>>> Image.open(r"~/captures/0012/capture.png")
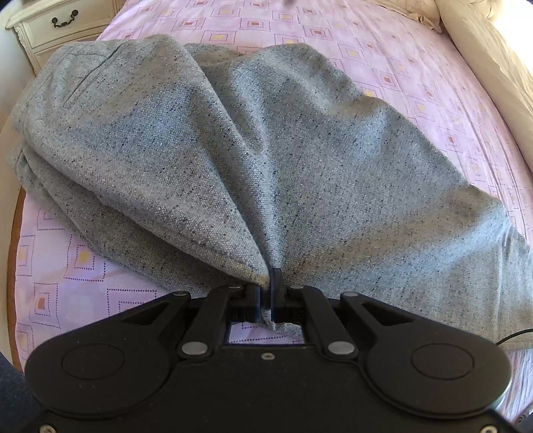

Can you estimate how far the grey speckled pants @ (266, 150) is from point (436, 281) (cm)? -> 16.8
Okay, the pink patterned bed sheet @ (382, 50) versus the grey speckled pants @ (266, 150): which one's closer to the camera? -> grey speckled pants
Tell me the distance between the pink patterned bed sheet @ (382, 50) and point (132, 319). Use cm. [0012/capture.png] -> 41.8
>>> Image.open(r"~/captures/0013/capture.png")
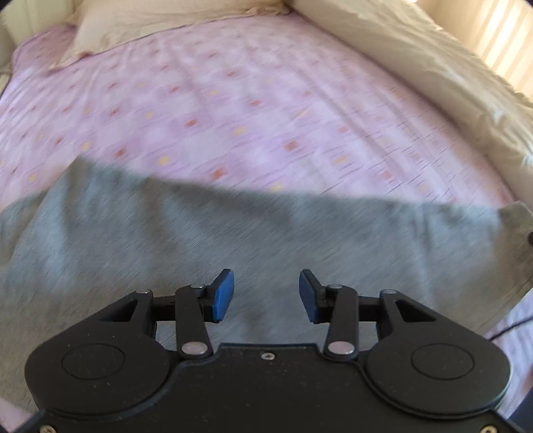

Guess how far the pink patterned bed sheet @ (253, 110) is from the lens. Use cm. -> 27.8
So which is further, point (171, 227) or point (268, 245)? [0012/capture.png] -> point (268, 245)
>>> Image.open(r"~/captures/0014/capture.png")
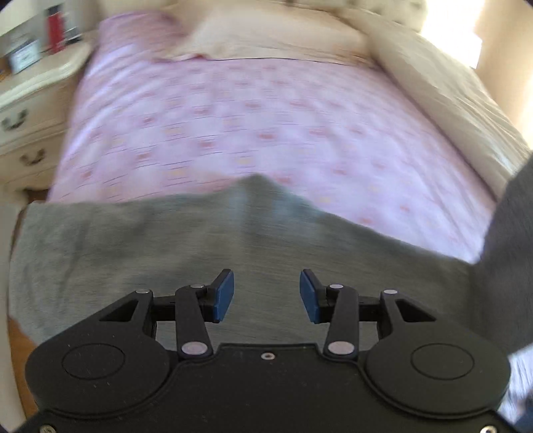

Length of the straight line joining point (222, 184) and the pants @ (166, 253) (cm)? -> 10.5
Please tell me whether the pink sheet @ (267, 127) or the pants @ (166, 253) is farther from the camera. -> pink sheet
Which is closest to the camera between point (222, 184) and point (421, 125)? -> point (222, 184)
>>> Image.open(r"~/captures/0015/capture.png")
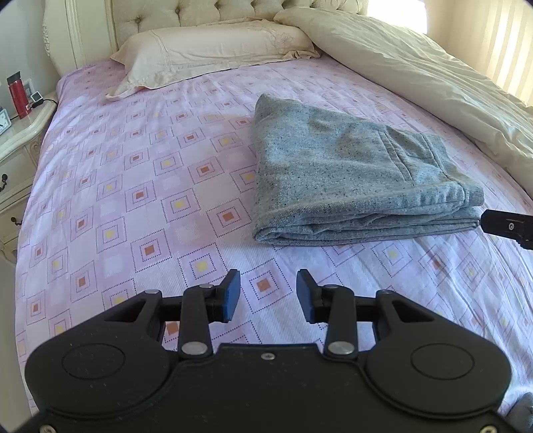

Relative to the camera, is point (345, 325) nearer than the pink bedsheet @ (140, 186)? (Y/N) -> Y
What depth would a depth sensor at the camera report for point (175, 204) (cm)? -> 25.1
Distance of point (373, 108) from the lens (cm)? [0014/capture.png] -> 46.8
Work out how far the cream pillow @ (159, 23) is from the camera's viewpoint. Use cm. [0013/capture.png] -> 40.6
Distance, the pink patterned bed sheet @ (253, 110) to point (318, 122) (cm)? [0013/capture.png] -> 8.0
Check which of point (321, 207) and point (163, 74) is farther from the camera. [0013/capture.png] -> point (163, 74)
